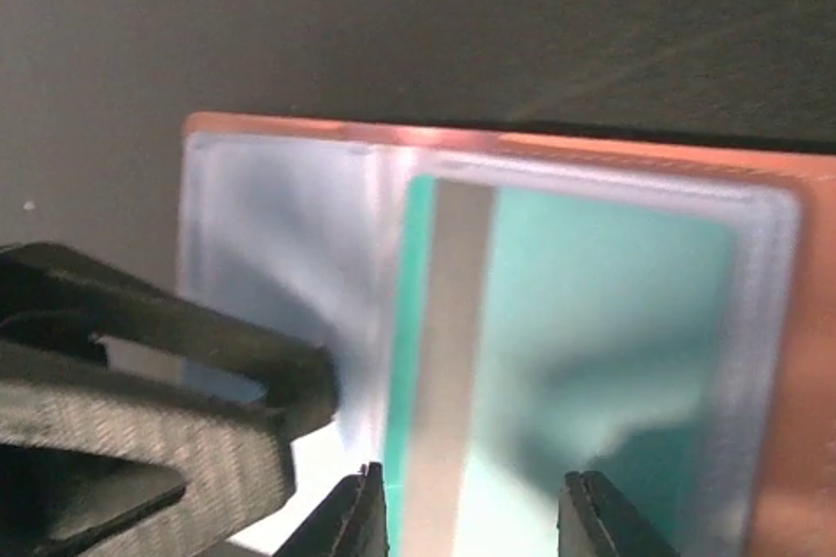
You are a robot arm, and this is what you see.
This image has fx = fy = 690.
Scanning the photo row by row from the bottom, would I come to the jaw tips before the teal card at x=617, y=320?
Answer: Yes.
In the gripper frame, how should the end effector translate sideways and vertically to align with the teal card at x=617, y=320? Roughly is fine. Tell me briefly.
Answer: It's 2 centimetres right and 2 centimetres up.
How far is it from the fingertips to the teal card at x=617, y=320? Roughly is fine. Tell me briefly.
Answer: 3 centimetres from the fingertips.
